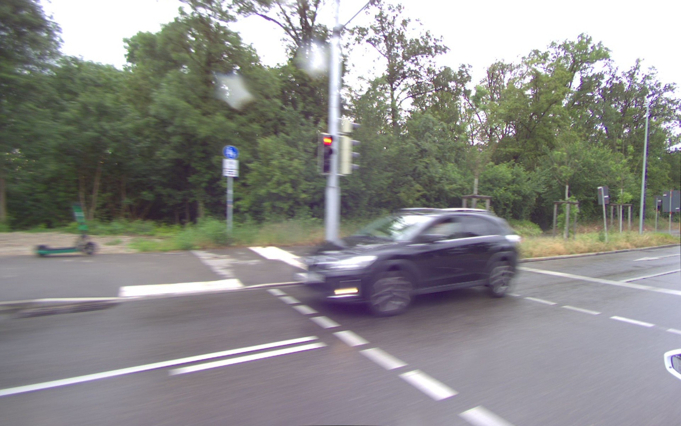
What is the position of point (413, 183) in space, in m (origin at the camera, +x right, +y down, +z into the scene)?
(3.75, -1.63, 18.58)

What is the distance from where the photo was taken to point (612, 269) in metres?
9.46

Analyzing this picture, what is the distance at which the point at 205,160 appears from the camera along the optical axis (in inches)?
645

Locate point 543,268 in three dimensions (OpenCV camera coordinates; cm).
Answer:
(542, 139, 945)

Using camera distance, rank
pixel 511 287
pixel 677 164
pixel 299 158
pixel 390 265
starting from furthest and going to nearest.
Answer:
pixel 677 164 → pixel 299 158 → pixel 511 287 → pixel 390 265

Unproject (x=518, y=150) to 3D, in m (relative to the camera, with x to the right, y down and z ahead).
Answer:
(15.93, -5.69, 31.78)

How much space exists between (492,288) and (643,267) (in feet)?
21.1

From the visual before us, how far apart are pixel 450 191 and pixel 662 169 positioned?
149ft

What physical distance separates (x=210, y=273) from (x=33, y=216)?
41.2ft

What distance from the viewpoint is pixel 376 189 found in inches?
731

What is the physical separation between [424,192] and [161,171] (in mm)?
13774

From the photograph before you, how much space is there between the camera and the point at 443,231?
237 inches

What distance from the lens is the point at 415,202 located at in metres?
19.2

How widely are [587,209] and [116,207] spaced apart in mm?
34821

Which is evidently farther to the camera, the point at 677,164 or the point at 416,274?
the point at 677,164

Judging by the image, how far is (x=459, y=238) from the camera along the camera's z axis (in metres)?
5.77

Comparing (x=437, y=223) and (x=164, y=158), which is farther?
(x=164, y=158)

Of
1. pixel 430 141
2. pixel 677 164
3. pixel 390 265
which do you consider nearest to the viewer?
pixel 390 265

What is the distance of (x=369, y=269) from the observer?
5.40m

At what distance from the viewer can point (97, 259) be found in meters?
8.24

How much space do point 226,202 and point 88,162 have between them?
6251 millimetres

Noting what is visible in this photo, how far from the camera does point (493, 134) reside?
12.0 metres

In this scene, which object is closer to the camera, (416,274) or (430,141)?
(416,274)
